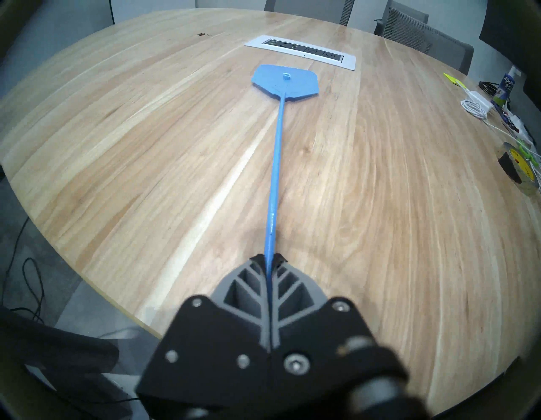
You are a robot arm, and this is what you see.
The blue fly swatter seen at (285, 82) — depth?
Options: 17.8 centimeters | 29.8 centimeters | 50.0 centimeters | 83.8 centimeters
29.8 centimeters
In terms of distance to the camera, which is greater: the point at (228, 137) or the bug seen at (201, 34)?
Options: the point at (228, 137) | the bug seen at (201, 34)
the bug seen at (201, 34)
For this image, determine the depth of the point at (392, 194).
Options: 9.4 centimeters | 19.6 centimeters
19.6 centimeters
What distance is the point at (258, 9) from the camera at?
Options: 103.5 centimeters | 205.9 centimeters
205.9 centimeters
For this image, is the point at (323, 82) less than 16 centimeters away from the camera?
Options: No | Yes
No
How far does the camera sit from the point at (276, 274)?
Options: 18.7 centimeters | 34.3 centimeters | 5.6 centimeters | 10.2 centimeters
10.2 centimeters
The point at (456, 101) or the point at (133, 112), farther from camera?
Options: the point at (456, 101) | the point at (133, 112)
the point at (456, 101)
